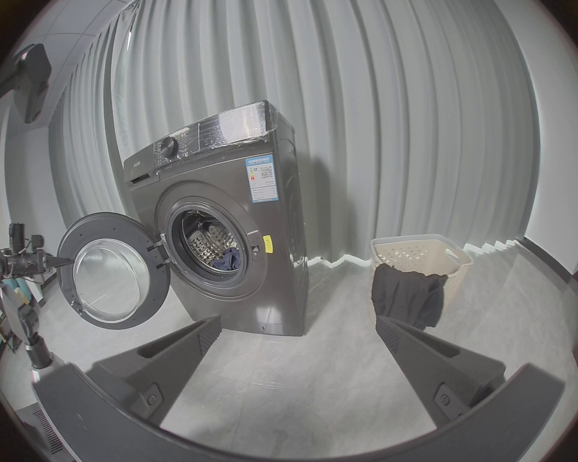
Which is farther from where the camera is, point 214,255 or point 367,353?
point 214,255

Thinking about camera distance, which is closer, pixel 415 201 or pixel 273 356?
pixel 273 356

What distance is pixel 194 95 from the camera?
0.775 meters

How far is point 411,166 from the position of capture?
81.8 cm

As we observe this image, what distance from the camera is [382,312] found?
49.9cm

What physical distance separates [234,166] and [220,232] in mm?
548

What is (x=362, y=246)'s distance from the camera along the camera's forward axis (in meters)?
1.038

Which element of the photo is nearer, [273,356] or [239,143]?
[239,143]

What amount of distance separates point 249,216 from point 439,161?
116.2 cm

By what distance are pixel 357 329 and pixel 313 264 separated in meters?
0.569

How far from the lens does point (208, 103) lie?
0.779 m

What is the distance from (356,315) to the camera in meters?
0.713

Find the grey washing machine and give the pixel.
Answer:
(223,245)

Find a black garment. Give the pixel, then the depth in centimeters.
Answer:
(407,296), 41.8 centimeters

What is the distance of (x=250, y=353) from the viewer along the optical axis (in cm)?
60.3

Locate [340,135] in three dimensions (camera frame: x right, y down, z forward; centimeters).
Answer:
(28.3, -53.1, 81.9)

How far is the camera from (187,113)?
0.817 metres

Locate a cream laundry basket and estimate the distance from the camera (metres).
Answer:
(424, 255), 0.645 metres

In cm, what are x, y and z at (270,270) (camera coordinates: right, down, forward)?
(-5.8, 12.2, 50.4)

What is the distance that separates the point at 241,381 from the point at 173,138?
0.855m
